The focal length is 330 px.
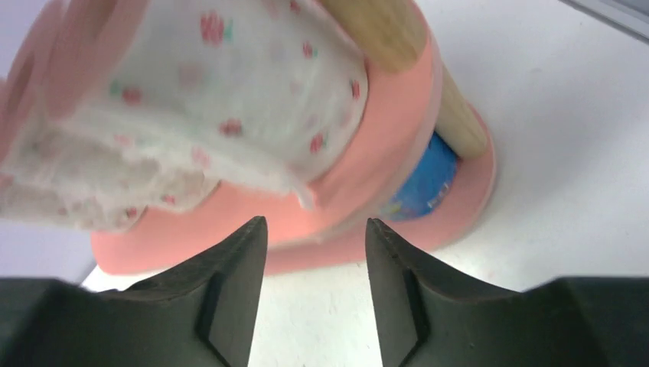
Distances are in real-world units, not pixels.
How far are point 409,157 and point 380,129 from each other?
0.022 meters

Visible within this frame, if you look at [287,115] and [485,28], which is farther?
[485,28]

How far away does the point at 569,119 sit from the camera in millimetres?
291

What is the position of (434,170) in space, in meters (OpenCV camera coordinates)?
(0.091, -0.010, 0.270)

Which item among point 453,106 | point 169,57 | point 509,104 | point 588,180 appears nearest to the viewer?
point 169,57

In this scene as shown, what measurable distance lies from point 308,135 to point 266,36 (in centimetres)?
5.2

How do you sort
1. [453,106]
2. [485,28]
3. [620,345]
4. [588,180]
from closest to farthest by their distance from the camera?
1. [620,345]
2. [453,106]
3. [588,180]
4. [485,28]

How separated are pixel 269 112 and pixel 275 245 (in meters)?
0.095

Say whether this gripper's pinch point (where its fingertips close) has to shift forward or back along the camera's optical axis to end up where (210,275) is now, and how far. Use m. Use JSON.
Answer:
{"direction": "back", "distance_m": 0.068}

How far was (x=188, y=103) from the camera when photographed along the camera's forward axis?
0.115 metres

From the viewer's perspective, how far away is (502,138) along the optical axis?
321mm

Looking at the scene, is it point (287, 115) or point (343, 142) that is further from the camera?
point (343, 142)

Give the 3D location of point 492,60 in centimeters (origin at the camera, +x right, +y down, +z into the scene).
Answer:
(17.9, -12.9, 34.5)

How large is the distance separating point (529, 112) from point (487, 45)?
9.2 centimetres

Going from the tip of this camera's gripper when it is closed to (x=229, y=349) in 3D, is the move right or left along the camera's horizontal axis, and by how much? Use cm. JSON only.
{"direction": "left", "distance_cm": 2.1}

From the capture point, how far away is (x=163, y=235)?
0.278 meters

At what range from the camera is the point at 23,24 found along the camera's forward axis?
1.367 ft

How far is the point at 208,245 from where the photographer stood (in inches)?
9.39

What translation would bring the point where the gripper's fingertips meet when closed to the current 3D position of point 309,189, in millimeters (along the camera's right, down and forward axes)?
(-4, -15, 41)

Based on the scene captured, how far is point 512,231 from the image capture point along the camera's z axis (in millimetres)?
297

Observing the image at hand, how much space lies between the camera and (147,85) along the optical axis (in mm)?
104

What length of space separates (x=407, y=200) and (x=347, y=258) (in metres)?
0.124

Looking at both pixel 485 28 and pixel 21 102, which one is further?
pixel 485 28

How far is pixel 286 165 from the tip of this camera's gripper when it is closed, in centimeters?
3.6

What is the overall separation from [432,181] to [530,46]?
0.609ft

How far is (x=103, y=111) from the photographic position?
0.106 meters

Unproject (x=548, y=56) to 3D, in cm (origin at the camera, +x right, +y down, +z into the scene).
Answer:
(21.6, -12.1, 31.4)
